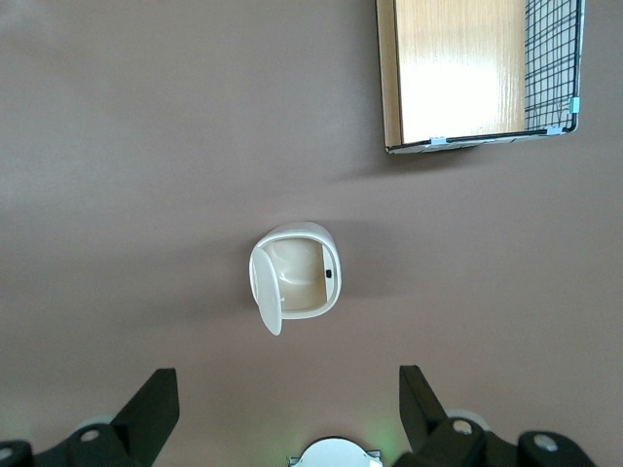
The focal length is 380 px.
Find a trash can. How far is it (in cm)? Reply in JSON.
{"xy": [295, 272], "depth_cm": 65.1}
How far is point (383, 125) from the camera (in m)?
0.638
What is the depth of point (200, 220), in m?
0.678
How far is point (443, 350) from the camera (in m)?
0.709
